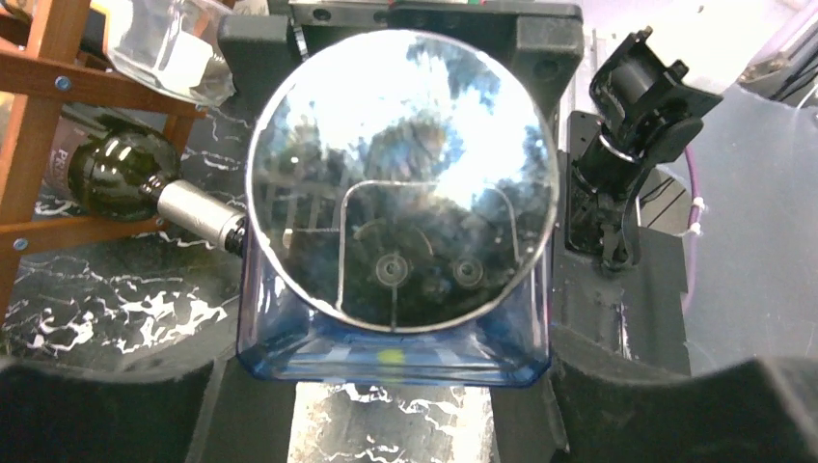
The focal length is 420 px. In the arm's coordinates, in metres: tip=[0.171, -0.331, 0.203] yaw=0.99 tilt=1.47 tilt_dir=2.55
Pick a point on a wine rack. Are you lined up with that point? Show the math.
Wine rack: at (43, 76)
Spot straight below the gripper: (394, 285)
Error right in the image ≈ -0.193 m
Error up in the image ≈ 0.128 m
Image right, in the arm's axes = (cos(yaw), sin(yaw)) = (cos(0.99), sin(0.99)) = (0.549, 0.836)
Image up, in the arm's axes = (-sin(yaw), cos(yaw)) = (-0.836, 0.549)
Move = error right · image right + error up · image up = -0.193 · (0.549, 0.836) + 0.128 · (-0.836, 0.549) = (-0.213, -0.091) m
New position = tip + move = (0.171, -0.331) + (-0.213, -0.091) = (-0.042, -0.422) m
Length of the move = √((-0.213)² + (-0.091)²) = 0.232 m
Lined up (within 0.02 m)? 0.232 ≥ 0.02, so no
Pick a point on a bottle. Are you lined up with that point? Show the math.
Bottle: at (112, 169)
Spot straight below the gripper: (394, 285)
Error right in the image ≈ -0.184 m
Error up in the image ≈ 0.121 m
Image right, in the arm's axes = (cos(yaw), sin(yaw)) = (cos(0.99), sin(0.99)) = (0.549, 0.836)
Image up, in the arm's axes = (-sin(yaw), cos(yaw)) = (-0.836, 0.549)
Move = error right · image right + error up · image up = -0.184 · (0.549, 0.836) + 0.121 · (-0.836, 0.549) = (-0.202, -0.087) m
New position = tip + move = (0.171, -0.331) + (-0.202, -0.087) = (-0.031, -0.418) m
Length of the move = √((-0.202)² + (-0.087)²) = 0.220 m
Lined up (within 0.02 m)? 0.220 ≥ 0.02, so no
